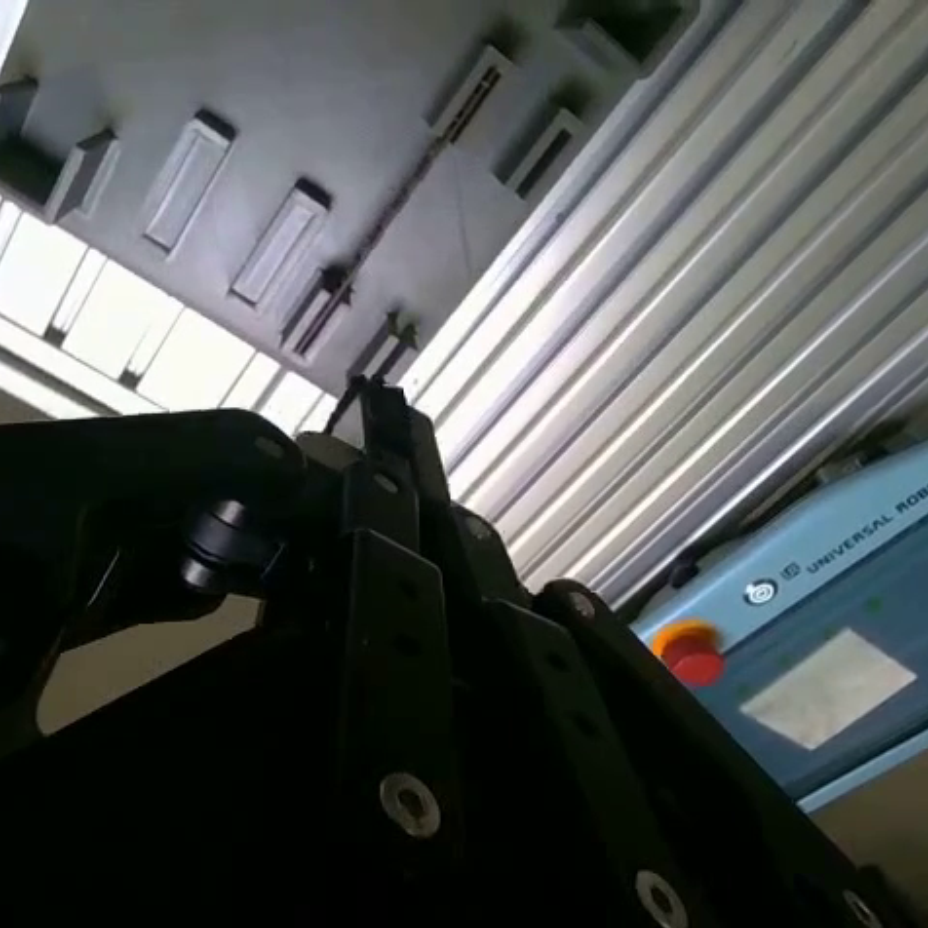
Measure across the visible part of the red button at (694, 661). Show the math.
Actual size ≈ 2.9 cm
Endpoints: (679, 637), (709, 685)
Size in the image = √((709 − 679)² + (685 − 637)²) = 57 px
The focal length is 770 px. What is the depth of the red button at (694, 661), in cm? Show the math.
Depth = focal length × actual size / size in the image = 770 × 2.9 / 57 = 39.2 cm
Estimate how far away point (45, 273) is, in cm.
34.6
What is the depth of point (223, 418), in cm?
11.3
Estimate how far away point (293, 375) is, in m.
0.373
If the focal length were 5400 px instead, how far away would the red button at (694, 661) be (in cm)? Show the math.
Depth = focal length × actual size / size in the image = 5400 × 2.9 / 57 = 274.7 cm
